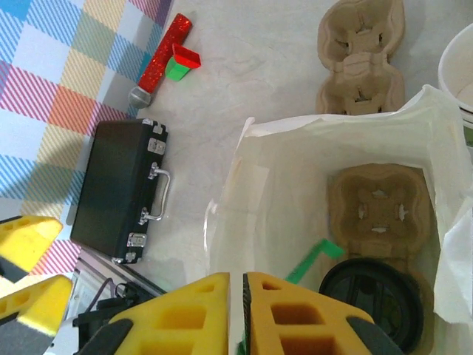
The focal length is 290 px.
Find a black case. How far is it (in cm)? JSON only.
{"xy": [122, 188], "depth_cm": 58.4}
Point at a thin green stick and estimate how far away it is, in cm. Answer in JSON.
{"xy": [332, 250], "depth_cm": 35.3}
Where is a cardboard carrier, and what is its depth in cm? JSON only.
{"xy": [377, 207], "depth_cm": 37.3}
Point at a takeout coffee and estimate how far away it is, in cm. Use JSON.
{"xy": [373, 299], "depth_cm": 25.6}
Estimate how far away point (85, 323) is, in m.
0.44
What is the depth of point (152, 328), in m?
0.06
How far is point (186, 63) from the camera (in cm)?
60.5
